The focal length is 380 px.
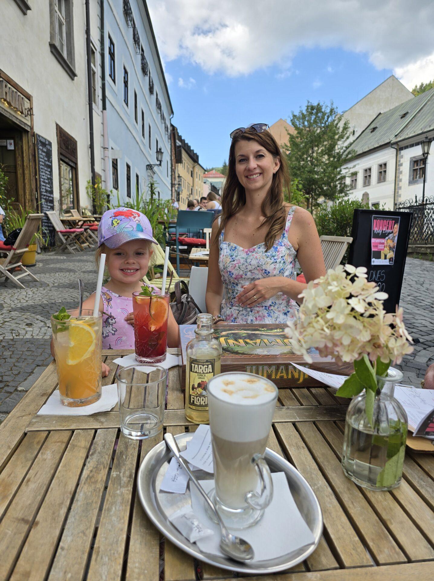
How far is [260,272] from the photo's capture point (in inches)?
82.5

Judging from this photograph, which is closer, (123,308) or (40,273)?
(123,308)

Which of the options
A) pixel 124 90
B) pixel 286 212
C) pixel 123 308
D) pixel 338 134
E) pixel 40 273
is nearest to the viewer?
pixel 123 308

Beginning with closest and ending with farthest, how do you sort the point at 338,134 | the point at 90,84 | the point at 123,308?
the point at 123,308 < the point at 90,84 < the point at 338,134

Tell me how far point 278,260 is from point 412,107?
27.4 m

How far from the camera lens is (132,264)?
1761mm

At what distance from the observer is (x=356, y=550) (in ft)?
1.95

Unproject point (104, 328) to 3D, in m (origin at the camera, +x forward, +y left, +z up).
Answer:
(1.74, 0.51, -0.17)

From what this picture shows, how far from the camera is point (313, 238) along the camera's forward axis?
2107 millimetres

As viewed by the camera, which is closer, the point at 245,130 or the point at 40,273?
the point at 245,130

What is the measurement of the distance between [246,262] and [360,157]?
28.3 m

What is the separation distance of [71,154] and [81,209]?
1.61 m

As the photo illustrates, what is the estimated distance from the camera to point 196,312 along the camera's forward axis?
2244 millimetres

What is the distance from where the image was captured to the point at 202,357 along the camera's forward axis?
921mm

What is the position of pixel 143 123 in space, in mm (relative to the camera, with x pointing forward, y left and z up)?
(19953, 3855, 8696)

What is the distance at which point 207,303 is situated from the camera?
232cm

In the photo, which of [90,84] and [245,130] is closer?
[245,130]

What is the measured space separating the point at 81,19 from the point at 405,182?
62.5ft

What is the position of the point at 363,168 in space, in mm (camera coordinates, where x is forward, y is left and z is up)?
(26844, -10278, 8539)

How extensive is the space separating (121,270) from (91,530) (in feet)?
4.20

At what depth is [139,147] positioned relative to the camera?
61.9ft

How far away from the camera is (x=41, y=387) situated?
43.5 inches

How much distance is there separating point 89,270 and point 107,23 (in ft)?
32.3
